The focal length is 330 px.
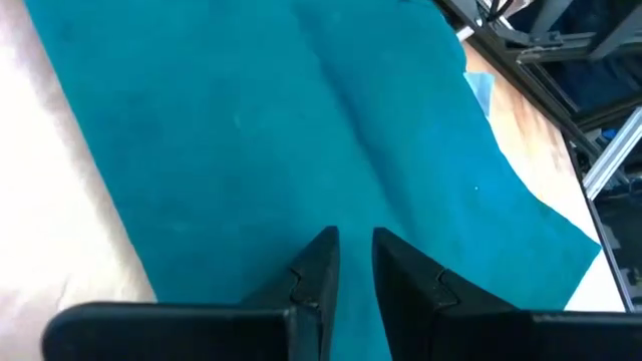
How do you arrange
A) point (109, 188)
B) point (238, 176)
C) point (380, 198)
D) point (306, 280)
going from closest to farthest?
point (306, 280) → point (109, 188) → point (238, 176) → point (380, 198)

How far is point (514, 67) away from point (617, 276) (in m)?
0.299

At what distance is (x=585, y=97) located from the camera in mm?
475

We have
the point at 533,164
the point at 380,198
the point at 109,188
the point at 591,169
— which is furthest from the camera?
the point at 591,169

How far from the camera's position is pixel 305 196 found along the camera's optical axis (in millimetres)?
130

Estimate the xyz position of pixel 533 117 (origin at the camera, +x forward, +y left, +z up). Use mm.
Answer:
(415, -270, 85)

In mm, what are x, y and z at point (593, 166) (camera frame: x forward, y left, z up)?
(471, -395, 25)

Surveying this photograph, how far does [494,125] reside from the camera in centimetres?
30.7

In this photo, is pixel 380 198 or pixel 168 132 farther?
pixel 380 198

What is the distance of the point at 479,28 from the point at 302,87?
27.6 centimetres

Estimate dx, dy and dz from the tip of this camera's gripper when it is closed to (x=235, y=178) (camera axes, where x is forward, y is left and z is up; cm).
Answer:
(0.6, 4.1, 2.1)

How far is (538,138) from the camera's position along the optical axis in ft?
1.301

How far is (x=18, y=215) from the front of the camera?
0.251ft

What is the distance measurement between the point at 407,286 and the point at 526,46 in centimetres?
40.6

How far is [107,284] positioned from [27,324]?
0.016 meters

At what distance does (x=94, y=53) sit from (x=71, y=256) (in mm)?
63

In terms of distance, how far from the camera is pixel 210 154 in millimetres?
112

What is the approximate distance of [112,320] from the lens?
0.115 ft

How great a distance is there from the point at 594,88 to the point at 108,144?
60.2 cm

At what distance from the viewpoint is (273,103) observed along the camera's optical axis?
0.441 ft

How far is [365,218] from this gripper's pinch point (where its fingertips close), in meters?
0.037

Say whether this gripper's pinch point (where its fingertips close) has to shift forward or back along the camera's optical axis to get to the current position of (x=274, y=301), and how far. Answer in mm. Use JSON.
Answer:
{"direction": "back", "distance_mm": 51}

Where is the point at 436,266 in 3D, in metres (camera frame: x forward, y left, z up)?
(0.076, -0.026, -0.019)

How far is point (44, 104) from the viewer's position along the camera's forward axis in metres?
0.087

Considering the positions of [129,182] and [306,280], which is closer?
[306,280]

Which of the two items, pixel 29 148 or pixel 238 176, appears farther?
pixel 238 176

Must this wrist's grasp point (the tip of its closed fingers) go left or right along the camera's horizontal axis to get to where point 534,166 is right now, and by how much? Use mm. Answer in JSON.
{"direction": "right", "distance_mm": 217}
